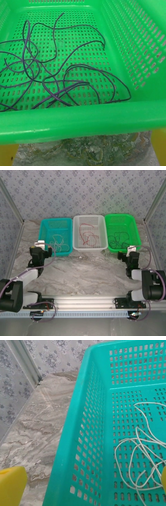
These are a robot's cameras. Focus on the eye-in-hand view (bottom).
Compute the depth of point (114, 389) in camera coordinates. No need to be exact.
Around 34 cm.
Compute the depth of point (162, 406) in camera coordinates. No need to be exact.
Around 27 cm.
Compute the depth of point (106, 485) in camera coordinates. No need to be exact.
Around 19 cm.
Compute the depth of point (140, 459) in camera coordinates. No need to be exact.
Around 21 cm.
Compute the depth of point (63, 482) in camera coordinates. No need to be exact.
Around 12 cm.
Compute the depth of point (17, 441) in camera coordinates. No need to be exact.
Around 30 cm.
